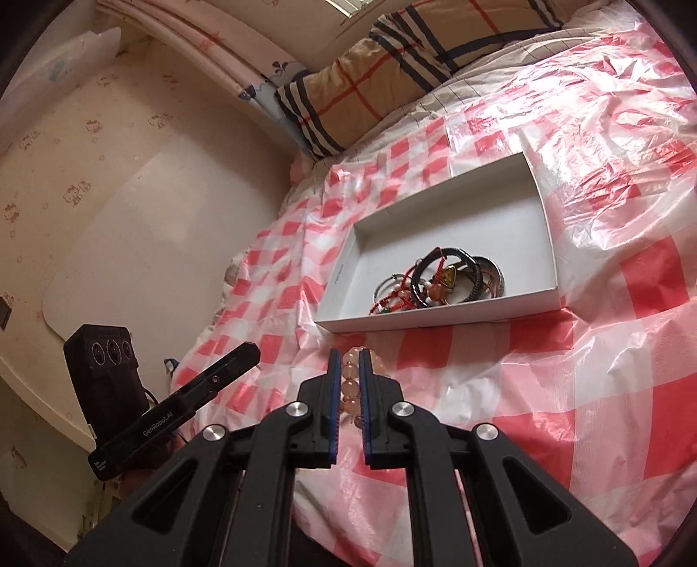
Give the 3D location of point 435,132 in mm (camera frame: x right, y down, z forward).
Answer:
(195, -365, 513)

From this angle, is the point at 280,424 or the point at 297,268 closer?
the point at 280,424

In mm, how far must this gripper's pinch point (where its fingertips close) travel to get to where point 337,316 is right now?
253

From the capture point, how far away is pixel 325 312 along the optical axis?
371 mm

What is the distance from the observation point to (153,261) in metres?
0.767

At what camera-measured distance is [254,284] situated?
754 millimetres

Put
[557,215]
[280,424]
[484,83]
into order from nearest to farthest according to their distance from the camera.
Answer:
[280,424] → [557,215] → [484,83]

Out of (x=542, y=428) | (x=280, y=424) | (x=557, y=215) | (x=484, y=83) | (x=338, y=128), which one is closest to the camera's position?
(x=280, y=424)

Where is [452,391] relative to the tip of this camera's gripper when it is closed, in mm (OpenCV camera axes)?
(82, 43, 65)

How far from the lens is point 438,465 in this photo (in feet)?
0.181

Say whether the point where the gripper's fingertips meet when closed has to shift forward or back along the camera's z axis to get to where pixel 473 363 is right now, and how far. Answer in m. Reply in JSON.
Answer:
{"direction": "forward", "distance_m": 0.070}

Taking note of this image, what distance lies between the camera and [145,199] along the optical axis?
0.763 metres

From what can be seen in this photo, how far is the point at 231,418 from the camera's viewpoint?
0.375 m

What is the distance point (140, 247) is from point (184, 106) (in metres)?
0.796

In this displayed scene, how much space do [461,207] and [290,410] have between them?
0.316m

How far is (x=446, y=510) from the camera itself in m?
0.041

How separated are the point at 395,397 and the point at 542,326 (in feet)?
0.516

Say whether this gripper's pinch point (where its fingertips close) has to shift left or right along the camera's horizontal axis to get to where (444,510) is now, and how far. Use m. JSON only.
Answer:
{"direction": "right", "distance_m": 0.019}

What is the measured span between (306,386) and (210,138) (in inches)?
52.91

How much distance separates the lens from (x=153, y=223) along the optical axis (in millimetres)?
780

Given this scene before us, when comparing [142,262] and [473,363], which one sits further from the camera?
[142,262]

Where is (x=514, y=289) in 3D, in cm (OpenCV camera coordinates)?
(14.6, -0.3, 20.5)

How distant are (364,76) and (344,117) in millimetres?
181

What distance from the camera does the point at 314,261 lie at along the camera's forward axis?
1.728 ft

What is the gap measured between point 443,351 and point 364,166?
640 millimetres

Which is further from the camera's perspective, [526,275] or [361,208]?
[361,208]

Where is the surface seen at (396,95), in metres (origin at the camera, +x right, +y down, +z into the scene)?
(0.158, -0.674, 0.726)
